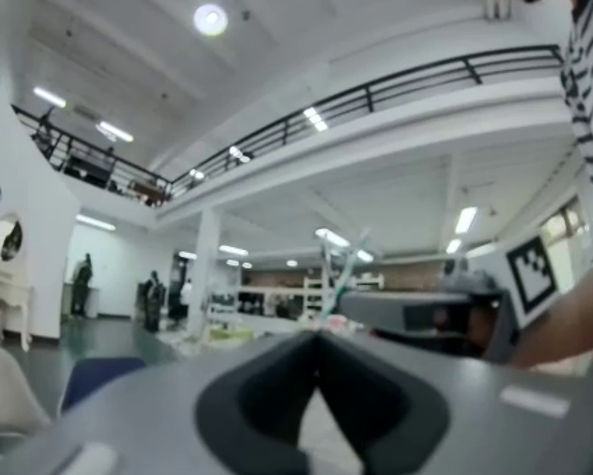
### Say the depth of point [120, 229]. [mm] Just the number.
4469

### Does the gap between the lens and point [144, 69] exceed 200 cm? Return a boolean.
true

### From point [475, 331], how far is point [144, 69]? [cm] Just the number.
678.0

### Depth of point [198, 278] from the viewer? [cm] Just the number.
292.9

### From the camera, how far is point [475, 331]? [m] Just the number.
0.127

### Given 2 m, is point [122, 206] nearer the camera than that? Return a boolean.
false

